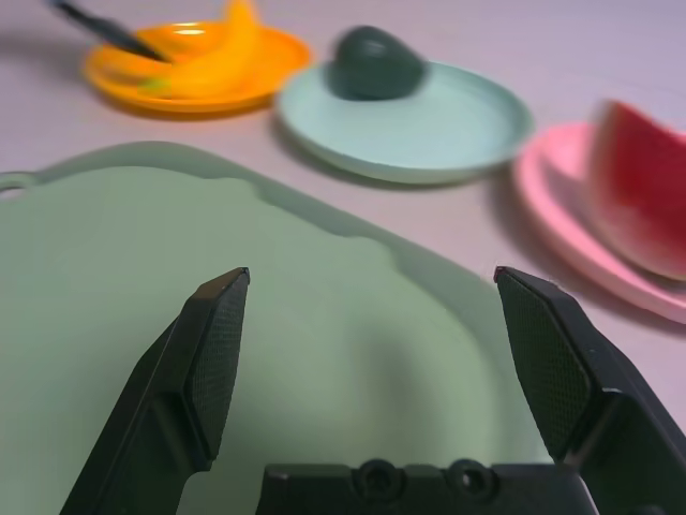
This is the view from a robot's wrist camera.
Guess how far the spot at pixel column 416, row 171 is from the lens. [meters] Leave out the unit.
0.272
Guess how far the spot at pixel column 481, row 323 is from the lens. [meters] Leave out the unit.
0.207
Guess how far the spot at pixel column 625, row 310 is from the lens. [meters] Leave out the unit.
0.216
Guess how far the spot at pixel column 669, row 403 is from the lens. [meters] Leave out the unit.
0.180
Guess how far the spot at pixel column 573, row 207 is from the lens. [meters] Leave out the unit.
0.272
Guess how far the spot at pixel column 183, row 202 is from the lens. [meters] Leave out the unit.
0.265
